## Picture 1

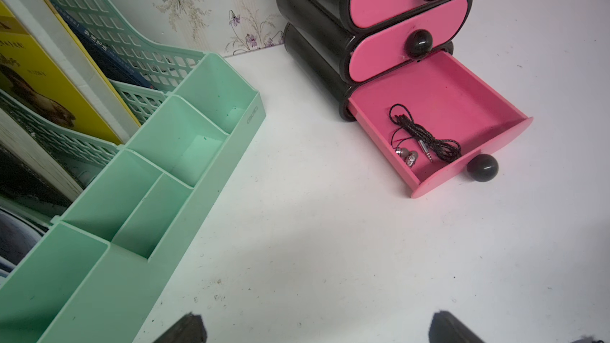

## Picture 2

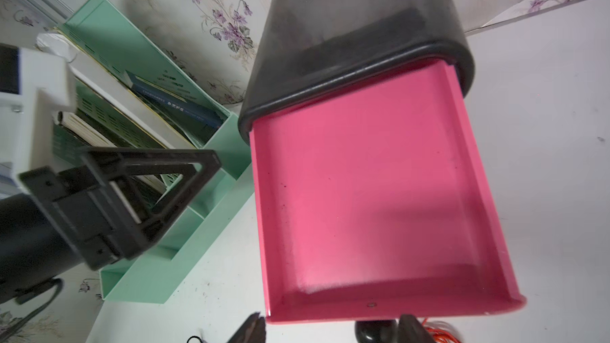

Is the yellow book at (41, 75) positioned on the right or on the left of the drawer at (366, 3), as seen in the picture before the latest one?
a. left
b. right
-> a.
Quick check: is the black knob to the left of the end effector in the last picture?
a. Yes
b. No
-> b.
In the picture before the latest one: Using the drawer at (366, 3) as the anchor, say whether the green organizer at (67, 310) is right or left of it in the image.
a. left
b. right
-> a.
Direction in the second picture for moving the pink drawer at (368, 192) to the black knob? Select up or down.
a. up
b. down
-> b.
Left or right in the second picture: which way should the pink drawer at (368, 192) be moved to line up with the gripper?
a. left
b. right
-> a.
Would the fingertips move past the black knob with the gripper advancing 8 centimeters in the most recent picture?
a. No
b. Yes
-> b.
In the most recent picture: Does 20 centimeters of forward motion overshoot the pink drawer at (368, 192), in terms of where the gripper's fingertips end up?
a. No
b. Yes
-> b.
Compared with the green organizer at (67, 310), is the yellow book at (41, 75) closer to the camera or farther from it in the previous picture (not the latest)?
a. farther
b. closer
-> a.
